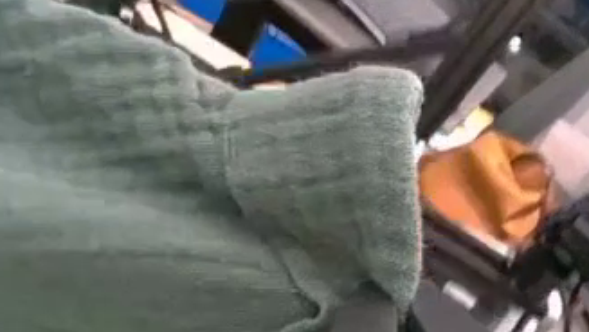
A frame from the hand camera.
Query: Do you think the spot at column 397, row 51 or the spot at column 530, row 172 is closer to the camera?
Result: the spot at column 397, row 51
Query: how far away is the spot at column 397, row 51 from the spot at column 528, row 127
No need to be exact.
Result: approximately 1173 mm
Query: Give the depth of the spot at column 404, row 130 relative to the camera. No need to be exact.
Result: approximately 113 mm
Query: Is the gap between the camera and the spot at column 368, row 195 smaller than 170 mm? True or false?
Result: true
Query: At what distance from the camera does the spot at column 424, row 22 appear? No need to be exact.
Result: approximately 1111 mm
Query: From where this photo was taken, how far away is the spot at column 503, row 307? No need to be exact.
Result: approximately 713 mm
